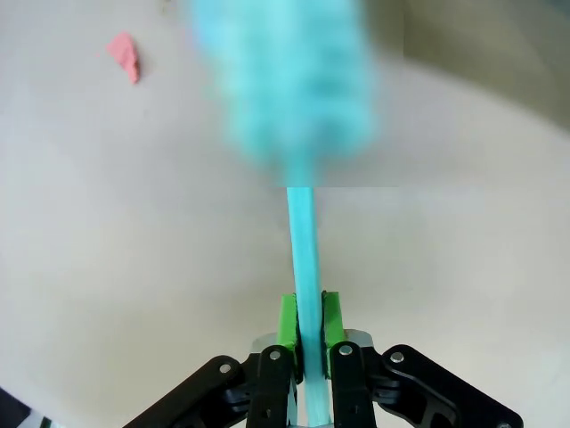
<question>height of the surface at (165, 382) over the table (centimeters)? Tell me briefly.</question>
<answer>It's 0.0 centimetres up.</answer>
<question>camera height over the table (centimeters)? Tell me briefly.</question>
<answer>The camera is at 21.0 centimetres.</answer>
